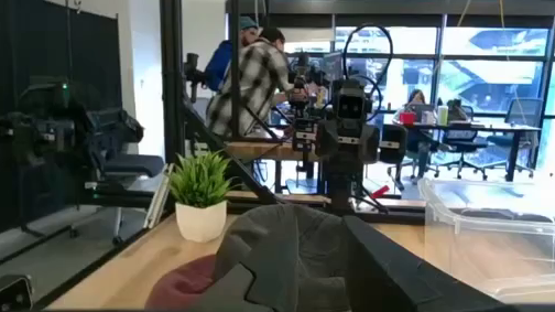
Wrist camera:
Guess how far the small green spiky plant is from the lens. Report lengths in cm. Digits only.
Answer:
61.7
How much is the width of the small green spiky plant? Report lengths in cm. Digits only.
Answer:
9.8
